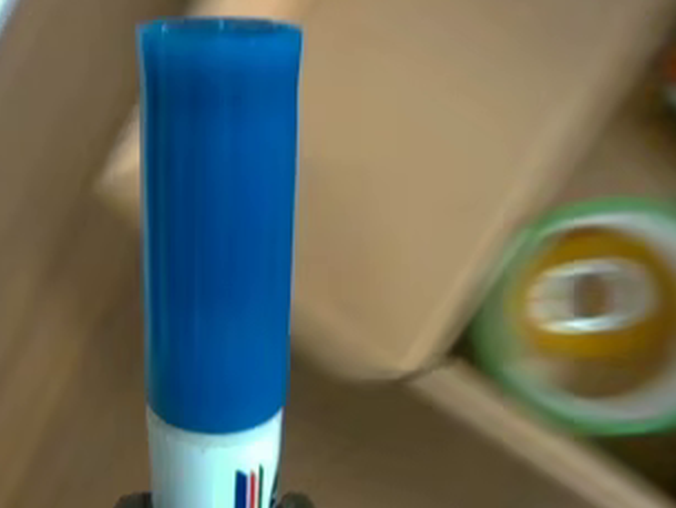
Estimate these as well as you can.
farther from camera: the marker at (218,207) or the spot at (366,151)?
the spot at (366,151)
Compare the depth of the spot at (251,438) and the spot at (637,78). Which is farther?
the spot at (637,78)
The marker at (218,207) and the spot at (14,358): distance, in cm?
about 37.4 cm
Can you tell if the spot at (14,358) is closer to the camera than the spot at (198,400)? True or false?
false
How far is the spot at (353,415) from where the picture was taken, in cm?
about 35.6 cm
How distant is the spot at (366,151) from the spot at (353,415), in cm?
about 12.9 cm
